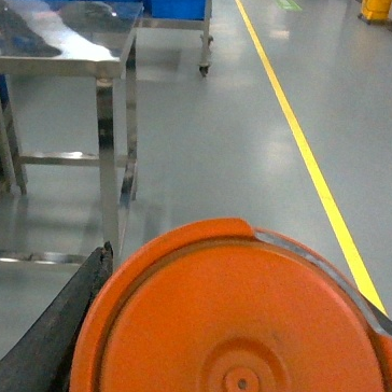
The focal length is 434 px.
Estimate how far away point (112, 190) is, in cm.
108.2
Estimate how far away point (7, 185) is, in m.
1.795
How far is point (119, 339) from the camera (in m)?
0.068
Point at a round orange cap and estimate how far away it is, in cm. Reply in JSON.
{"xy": [239, 324], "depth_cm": 6.4}
